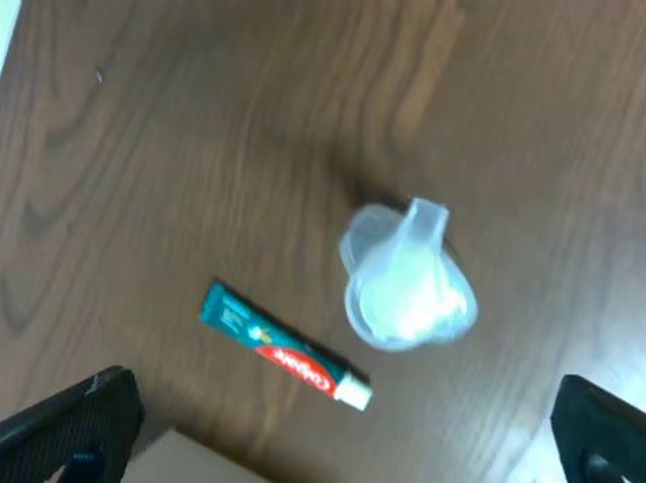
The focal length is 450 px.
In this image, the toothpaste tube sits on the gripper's left.
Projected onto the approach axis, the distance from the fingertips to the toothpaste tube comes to 20 centimetres.
